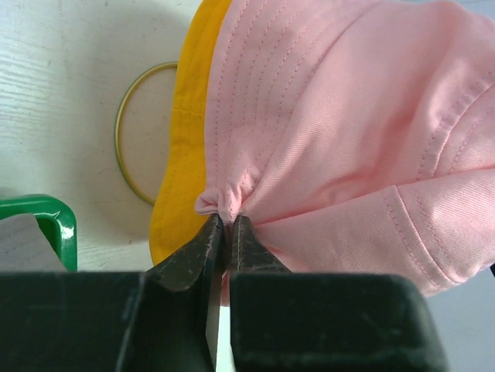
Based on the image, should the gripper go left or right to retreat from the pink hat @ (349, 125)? Left
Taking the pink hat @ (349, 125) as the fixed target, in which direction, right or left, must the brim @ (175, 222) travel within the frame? Right
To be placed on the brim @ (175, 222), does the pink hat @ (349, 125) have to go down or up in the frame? Down
